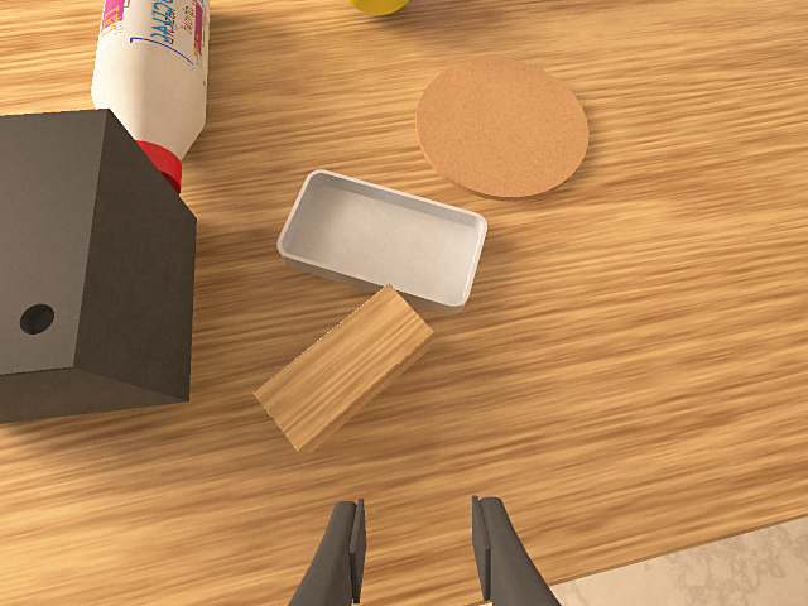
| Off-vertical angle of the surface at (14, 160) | 90 degrees |
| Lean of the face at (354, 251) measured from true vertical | 90 degrees |
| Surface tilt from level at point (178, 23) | 49 degrees |
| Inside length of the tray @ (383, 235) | 9.1 centimeters |
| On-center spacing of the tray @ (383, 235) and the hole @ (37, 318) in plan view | 11.9 centimeters |
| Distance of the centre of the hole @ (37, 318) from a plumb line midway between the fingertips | 12.4 centimeters |
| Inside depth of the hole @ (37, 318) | 0.5 centimeters |
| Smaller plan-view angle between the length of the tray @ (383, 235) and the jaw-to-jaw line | 19 degrees |
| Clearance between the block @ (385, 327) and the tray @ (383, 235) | 0.5 centimeters |
